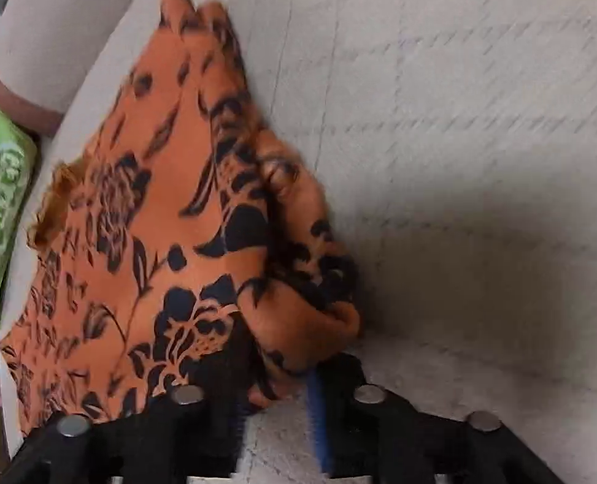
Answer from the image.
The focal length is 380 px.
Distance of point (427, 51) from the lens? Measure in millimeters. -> 121 millimeters
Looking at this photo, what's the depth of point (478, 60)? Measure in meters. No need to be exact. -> 0.11 meters
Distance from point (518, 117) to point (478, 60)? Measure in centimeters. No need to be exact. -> 3 centimeters
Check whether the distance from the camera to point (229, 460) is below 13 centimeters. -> yes
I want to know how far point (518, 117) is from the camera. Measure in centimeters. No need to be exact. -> 10 centimeters
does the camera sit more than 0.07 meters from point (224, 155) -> yes
